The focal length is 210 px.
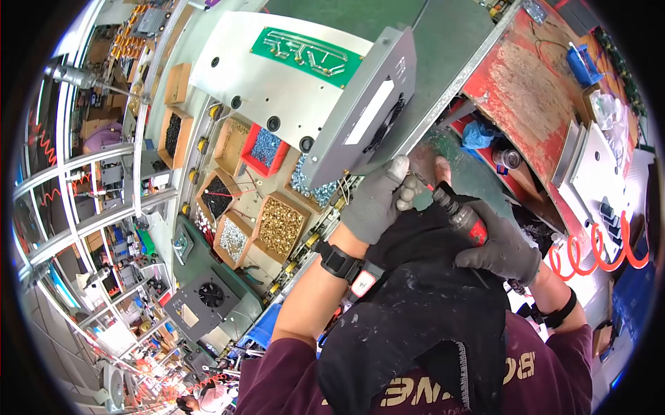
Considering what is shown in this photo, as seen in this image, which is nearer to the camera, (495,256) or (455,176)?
(495,256)

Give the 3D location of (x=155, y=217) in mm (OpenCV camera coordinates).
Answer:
(-1119, 35, 942)

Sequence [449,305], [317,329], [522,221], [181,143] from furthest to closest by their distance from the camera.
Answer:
[522,221], [181,143], [317,329], [449,305]

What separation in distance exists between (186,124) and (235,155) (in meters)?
0.246

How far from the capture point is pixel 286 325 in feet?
0.942

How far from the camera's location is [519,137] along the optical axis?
345mm

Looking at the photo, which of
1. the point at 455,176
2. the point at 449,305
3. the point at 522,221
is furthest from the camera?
the point at 455,176

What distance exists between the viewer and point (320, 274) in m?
0.290

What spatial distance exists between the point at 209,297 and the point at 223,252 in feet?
0.701

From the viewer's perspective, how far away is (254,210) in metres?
0.734

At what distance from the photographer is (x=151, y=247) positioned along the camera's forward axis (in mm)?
1058

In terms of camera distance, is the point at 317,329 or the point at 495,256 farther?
the point at 317,329

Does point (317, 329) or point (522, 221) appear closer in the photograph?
point (317, 329)

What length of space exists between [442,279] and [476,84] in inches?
16.72

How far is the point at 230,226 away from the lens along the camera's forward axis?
783mm

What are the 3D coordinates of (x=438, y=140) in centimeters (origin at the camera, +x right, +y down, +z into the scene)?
(58.1, -41.5, 108.5)

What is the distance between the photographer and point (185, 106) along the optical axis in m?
0.622

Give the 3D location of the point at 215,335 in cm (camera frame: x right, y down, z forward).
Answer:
(-96.4, 96.8, 125.7)

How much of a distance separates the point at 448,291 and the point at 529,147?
42.4cm

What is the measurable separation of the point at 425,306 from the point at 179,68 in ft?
3.430

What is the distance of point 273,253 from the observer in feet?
2.402

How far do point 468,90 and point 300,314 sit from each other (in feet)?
1.807

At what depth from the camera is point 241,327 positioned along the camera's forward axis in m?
0.899
